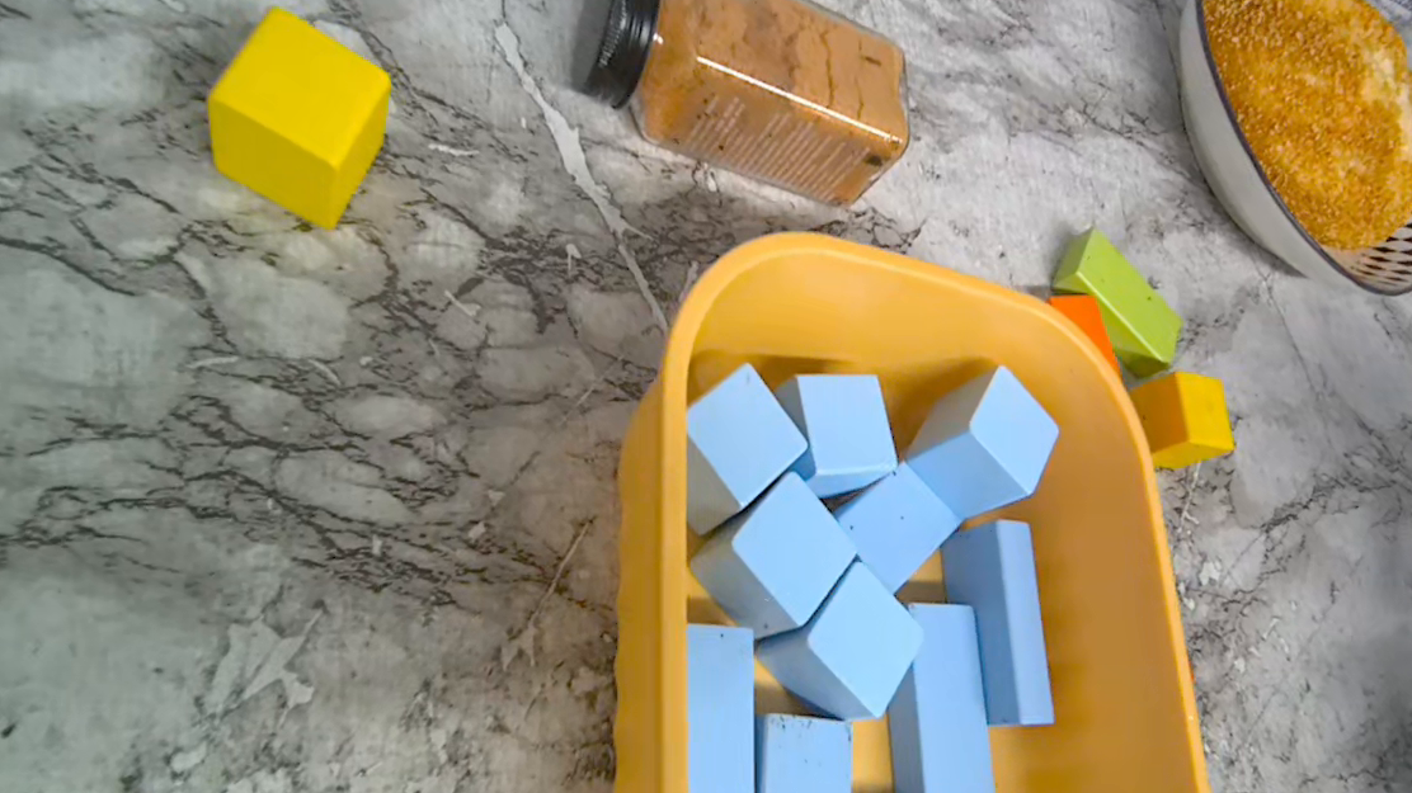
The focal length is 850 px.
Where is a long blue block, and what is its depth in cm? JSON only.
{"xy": [991, 556], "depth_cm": 27.0}
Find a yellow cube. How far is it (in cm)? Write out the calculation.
Position in the image: (297, 102)
Opposite edges: (255, 190), (339, 44)
Span in pixels = sqrt((339 - 255)^2 + (190 - 44)^2) = 168 px
Actual span ≈ 3.9 cm
Depth = focal length * actual span / span in pixels = 850 * 3.9 / 168 = 19.7 cm
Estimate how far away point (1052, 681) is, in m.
0.271
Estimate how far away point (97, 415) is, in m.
0.188
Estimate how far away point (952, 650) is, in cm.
26.2
